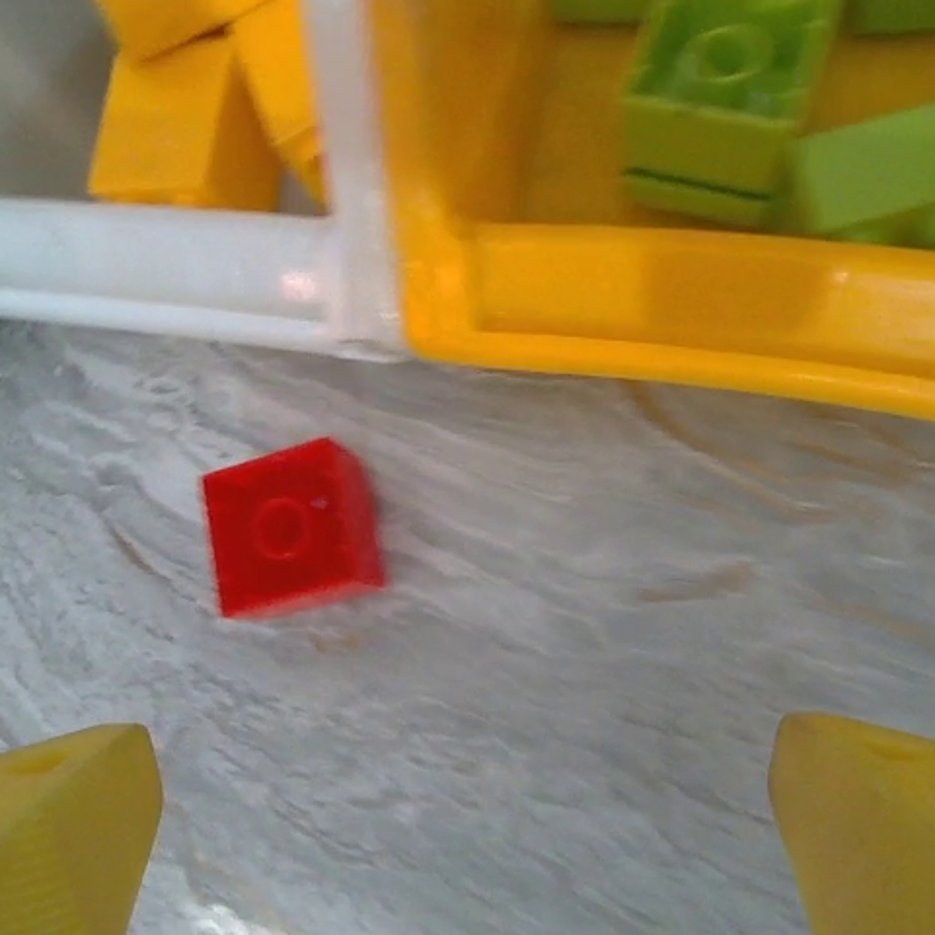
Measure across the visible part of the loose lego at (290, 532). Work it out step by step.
Actual size ≈ 3.3 cm
Edge pixels: (272, 453), (308, 604)
Apparent size = √((308 - 272)² + (604 - 453)²) = 155 px
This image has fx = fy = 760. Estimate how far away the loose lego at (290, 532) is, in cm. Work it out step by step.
Distance from the camera = focal length × actual size / apparent size = 760 × 3.3 / 155 = 16.2 cm
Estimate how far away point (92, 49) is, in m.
0.204
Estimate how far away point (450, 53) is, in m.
0.126
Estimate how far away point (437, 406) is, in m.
0.181
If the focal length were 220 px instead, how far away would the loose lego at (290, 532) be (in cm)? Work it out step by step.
Distance from the camera = focal length × actual size / apparent size = 220 × 3.3 / 155 = 4.7 cm
